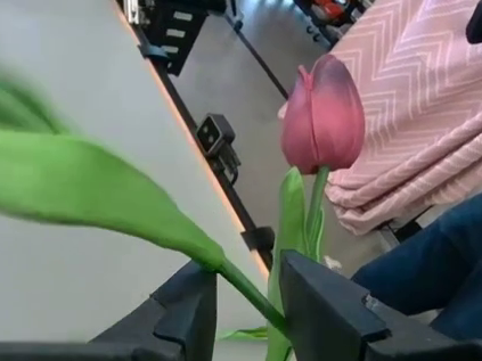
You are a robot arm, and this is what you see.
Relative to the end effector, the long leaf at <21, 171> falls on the left.
